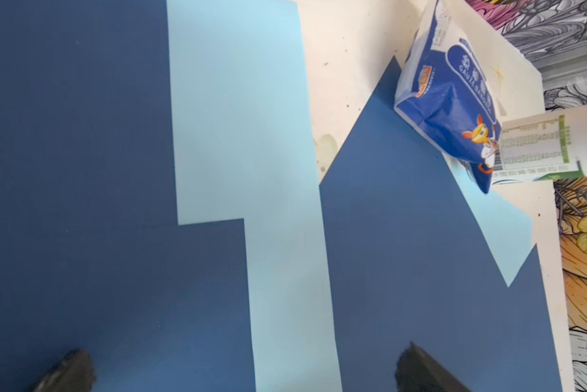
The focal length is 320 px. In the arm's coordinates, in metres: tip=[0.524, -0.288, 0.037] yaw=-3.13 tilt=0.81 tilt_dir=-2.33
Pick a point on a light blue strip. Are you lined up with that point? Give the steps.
Light blue strip: at (247, 133)
Going straight down, the gripper lands at: (200, 337)
Gap right in the picture ≈ 0.024 m
Gap up in the picture ≈ 0.076 m
Picture right, in the arm's axes = (cos(yaw), sin(yaw)) = (cos(-3.13), sin(-3.13)) = (-1.000, -0.012)
Picture up, in the arm's axes = (-sin(yaw), cos(yaw)) = (0.012, -1.000)
Move = gap right · picture right + gap up · picture up = 0.024 · (-1.000, -0.012) + 0.076 · (0.012, -1.000) = (-0.023, -0.076) m
Target = tip + move = (0.524, -0.288) + (-0.023, -0.076) = (0.501, -0.364) m
Distance to move = √((-0.023)² + (-0.076)²) = 0.079 m
Lined up (within 0.02 m)? 0.079 ≥ 0.02, so no
